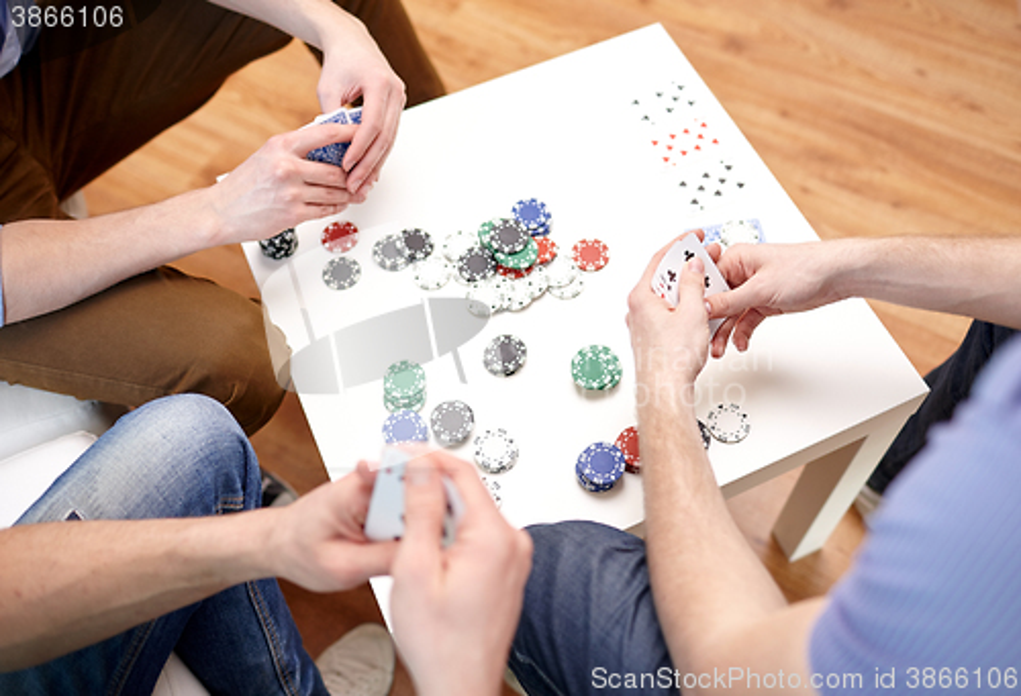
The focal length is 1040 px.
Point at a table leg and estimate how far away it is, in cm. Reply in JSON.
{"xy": [834, 486], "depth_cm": 94.2}
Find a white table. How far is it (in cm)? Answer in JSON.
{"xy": [631, 209], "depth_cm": 92.2}
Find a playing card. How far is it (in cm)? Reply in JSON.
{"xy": [676, 266], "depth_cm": 78.0}
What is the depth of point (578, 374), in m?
0.82
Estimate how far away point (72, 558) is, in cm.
66.5
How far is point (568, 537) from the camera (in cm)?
70.6
